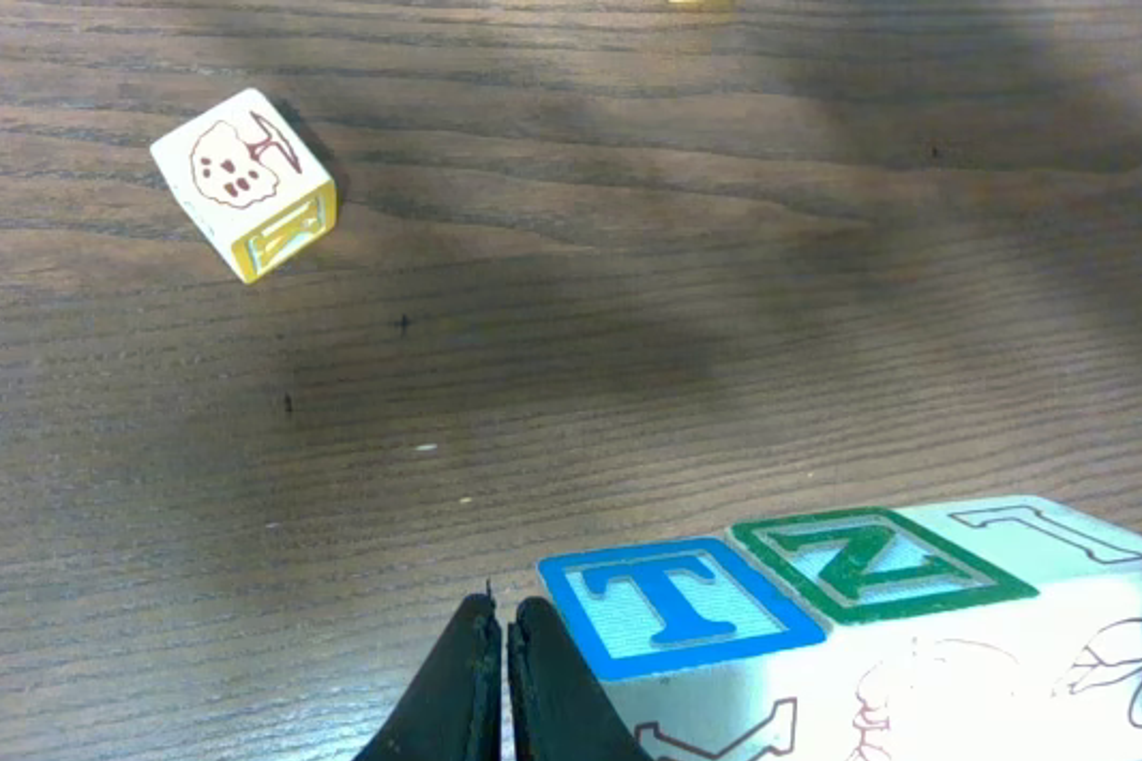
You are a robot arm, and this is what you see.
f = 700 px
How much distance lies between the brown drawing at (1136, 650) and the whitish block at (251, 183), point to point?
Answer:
approximately 7.2 inches
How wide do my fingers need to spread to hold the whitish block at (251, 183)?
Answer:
approximately 1.2 inches
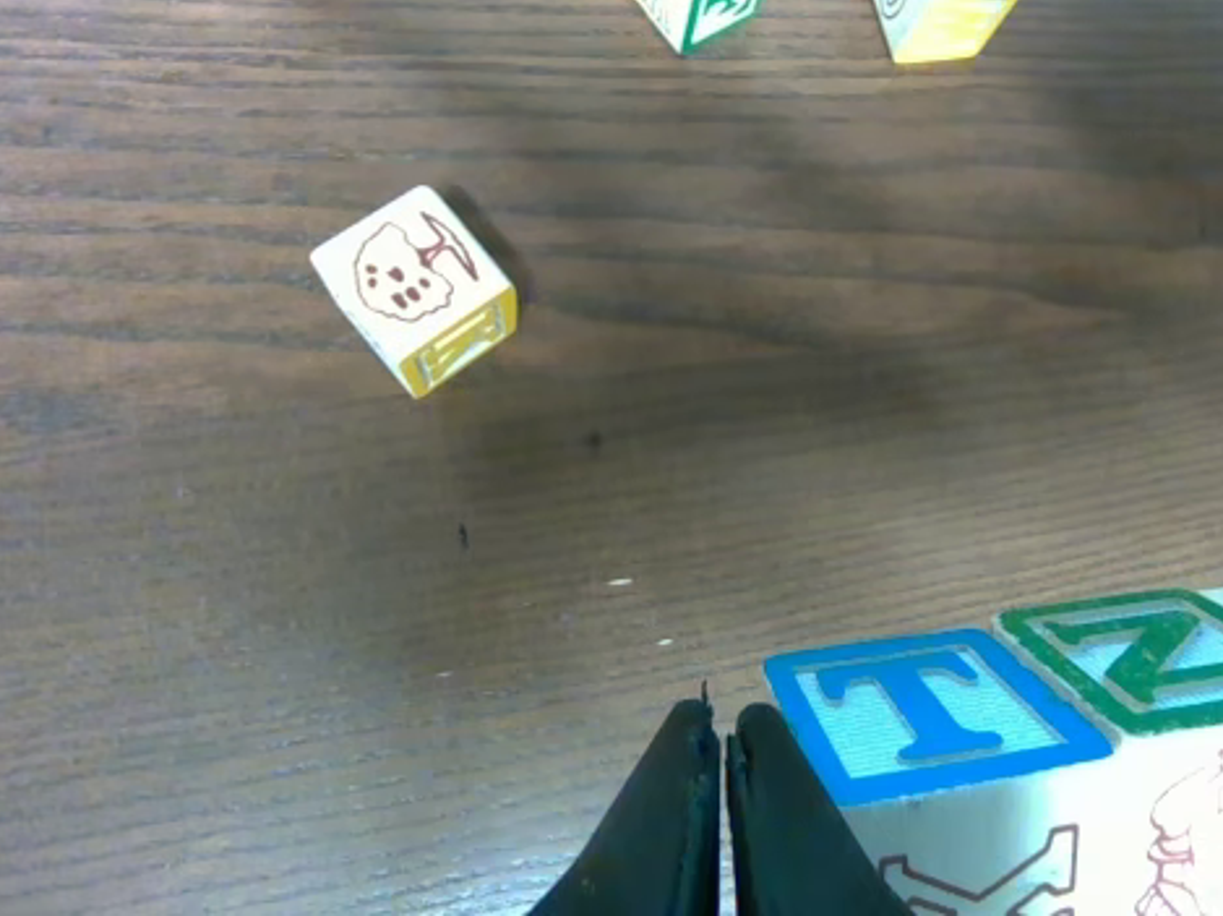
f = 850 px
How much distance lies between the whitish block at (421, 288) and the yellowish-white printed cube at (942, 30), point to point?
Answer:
approximately 6.5 inches
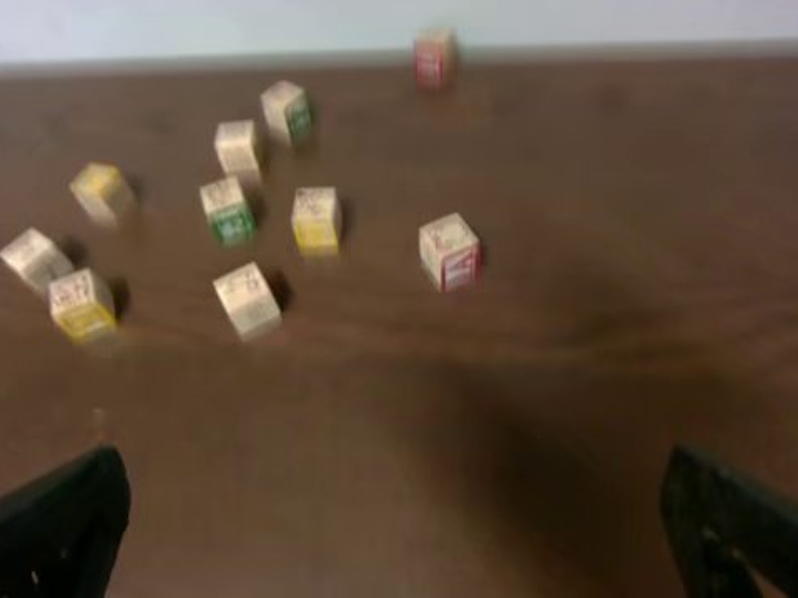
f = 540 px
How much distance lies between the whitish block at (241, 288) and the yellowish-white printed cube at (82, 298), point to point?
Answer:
approximately 4.3 inches
